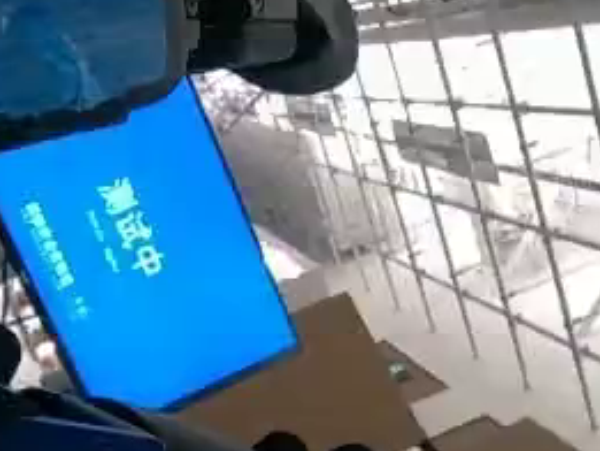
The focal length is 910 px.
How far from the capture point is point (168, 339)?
1397 millimetres

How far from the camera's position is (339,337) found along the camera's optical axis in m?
4.007

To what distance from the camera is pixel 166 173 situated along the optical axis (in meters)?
1.391

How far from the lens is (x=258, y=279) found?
4.789 feet

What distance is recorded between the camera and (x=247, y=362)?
145.4 cm

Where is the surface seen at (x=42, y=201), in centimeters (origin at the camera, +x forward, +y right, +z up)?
(131.3, -38.4, 3.6)

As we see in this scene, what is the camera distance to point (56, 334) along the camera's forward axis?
1325 millimetres

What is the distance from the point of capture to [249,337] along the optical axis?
4.769 ft

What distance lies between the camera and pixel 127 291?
136.8 cm

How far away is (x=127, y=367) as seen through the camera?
1370mm
